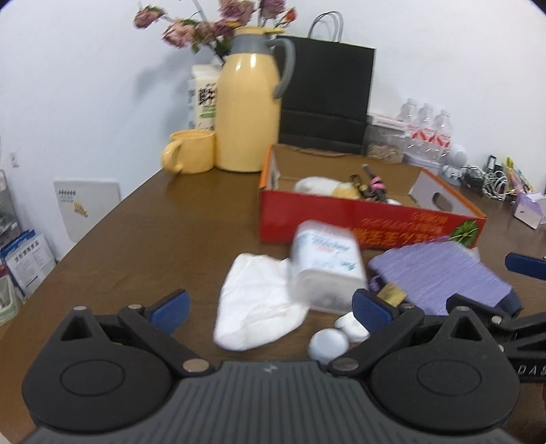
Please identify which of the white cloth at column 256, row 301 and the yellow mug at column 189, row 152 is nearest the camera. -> the white cloth
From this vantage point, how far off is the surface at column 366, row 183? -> 0.491 m
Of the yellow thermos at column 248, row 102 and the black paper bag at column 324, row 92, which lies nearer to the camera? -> the yellow thermos
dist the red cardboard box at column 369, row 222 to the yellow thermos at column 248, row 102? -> 0.328 m
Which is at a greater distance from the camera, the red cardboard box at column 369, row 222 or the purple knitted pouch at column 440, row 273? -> the red cardboard box
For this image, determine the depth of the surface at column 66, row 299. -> 0.192 m
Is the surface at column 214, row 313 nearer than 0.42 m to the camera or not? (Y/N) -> Y
